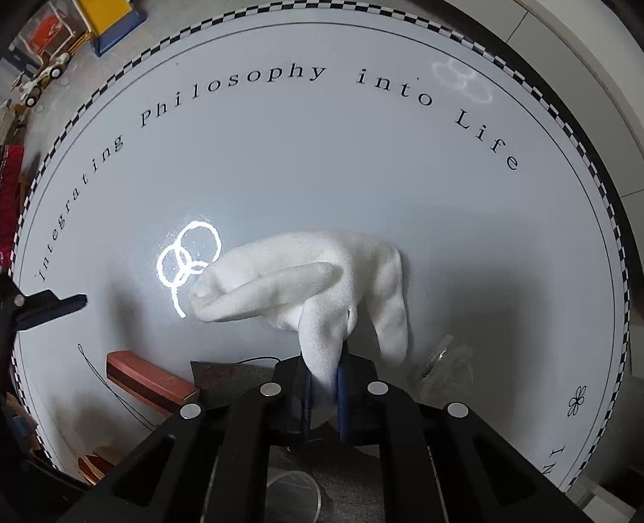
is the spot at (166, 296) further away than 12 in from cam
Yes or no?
no
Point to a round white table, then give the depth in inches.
(325, 159), 5.1 in
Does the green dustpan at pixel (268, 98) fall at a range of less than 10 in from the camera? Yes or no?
green dustpan not found
